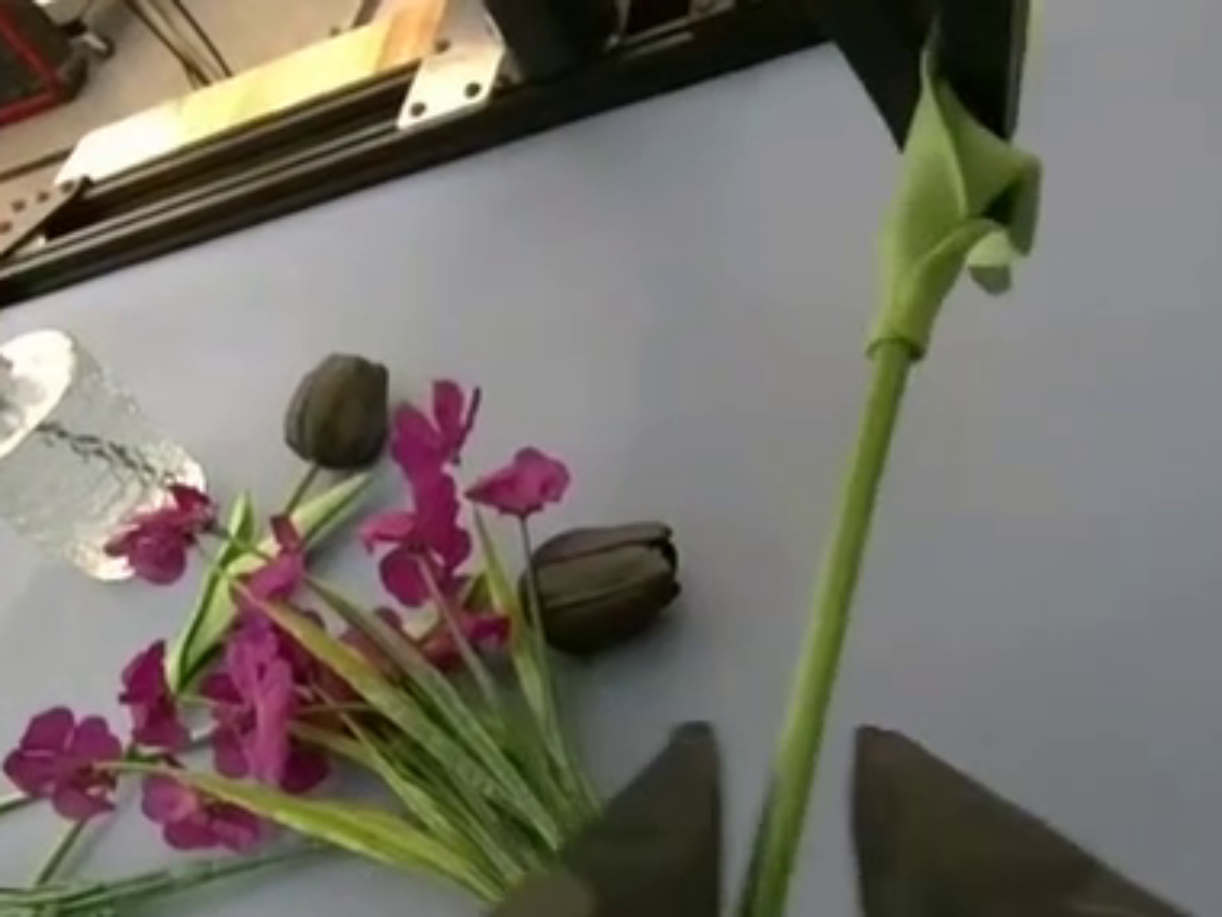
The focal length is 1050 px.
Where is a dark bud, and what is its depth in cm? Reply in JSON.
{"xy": [602, 574], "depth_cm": 28.6}
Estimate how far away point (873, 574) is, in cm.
28.4
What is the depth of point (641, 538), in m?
0.289
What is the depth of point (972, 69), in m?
0.136
